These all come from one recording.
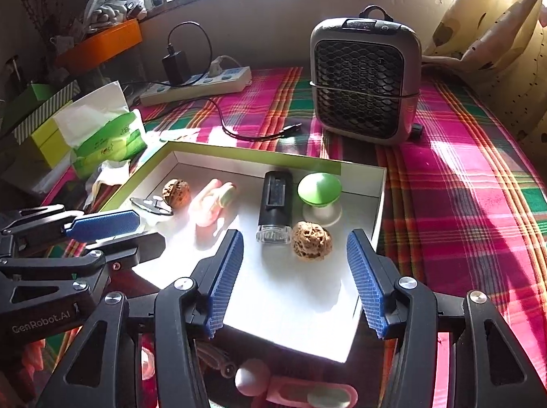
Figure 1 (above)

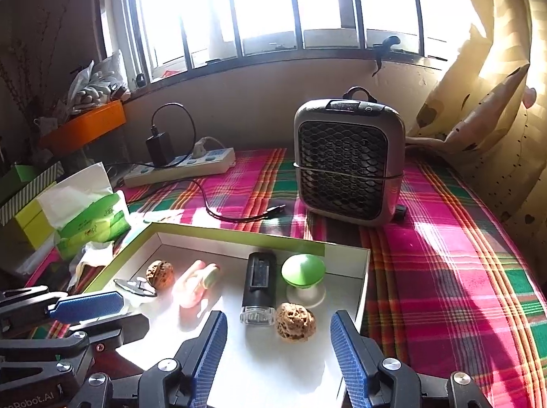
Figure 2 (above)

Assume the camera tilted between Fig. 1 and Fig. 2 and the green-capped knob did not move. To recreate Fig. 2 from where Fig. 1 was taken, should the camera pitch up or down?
up
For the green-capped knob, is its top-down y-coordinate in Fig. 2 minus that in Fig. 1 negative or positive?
positive
